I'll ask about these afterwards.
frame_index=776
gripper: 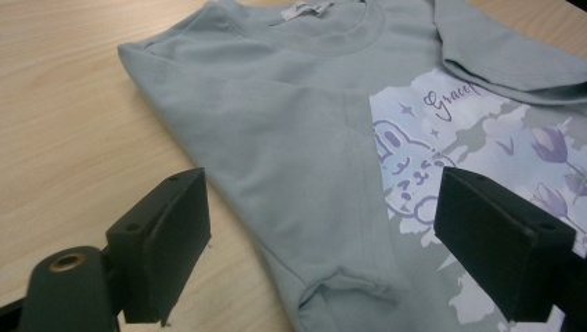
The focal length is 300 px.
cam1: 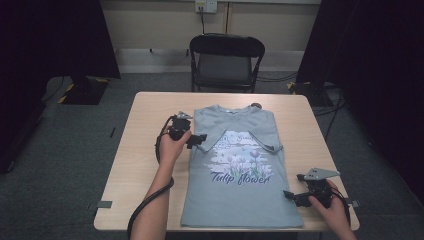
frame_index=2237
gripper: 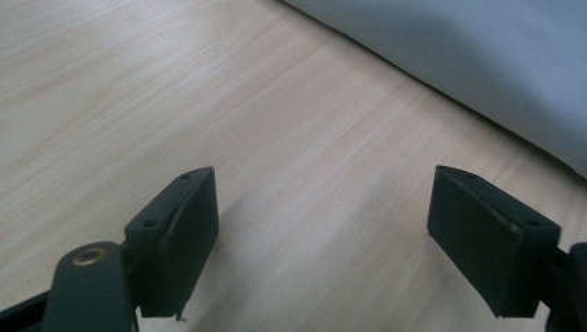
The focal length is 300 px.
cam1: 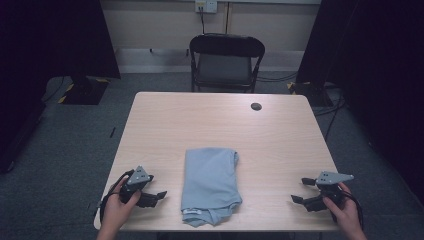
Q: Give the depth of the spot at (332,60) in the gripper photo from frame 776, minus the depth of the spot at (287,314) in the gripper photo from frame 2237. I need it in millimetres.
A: 146 millimetres
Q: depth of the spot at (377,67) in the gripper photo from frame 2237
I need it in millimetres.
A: around 155 millimetres
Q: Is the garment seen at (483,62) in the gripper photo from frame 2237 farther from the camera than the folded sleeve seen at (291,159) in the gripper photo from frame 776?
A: no
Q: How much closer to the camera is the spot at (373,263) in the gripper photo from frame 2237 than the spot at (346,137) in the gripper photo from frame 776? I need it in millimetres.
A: 95 millimetres
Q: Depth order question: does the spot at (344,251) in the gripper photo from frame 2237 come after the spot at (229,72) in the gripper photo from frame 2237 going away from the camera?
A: no
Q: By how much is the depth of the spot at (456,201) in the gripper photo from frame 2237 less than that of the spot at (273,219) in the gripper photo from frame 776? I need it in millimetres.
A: 76 millimetres
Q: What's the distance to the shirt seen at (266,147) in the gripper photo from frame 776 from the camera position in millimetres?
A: around 187 millimetres
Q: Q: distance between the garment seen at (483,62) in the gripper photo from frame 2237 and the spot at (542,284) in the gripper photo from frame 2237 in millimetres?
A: around 93 millimetres
